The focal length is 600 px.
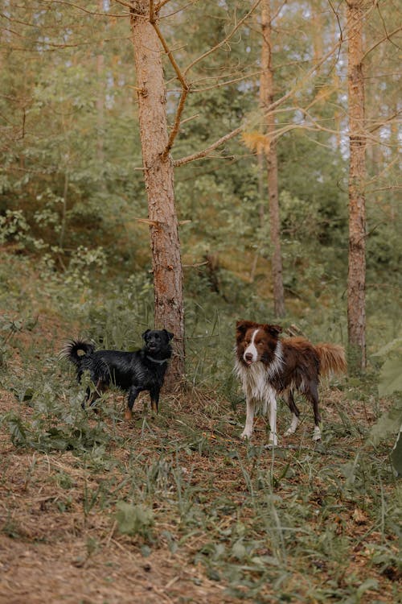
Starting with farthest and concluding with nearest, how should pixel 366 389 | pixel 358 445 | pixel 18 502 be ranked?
pixel 366 389 → pixel 358 445 → pixel 18 502

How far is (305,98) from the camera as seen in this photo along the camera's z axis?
5.86 meters

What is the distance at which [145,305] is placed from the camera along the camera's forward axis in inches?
354

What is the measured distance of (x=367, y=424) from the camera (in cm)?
697

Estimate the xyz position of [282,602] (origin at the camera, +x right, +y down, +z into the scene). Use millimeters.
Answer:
(420, 1545, 3107)

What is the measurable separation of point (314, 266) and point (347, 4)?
7.17m

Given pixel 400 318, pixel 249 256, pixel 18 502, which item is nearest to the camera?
pixel 18 502

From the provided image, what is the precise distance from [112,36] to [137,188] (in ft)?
20.4

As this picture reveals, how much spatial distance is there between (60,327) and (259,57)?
815cm

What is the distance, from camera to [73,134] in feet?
40.8

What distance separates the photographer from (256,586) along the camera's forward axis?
3.19 metres

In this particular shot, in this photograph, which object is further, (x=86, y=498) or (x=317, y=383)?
(x=317, y=383)

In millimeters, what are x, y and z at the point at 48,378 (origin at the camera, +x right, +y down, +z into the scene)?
(-1652, 832, 6547)

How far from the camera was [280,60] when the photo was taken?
12.9m

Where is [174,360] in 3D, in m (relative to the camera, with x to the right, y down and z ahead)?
(-0.29, 0.63, 6.55)

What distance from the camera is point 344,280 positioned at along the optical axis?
16797 millimetres

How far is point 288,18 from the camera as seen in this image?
11.6 m

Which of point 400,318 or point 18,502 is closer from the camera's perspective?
point 18,502

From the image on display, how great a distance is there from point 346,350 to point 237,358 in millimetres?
3840

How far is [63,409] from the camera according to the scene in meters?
5.02

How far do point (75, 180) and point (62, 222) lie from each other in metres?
1.11

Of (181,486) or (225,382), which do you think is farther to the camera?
(225,382)

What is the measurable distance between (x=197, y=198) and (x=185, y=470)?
10.5 m
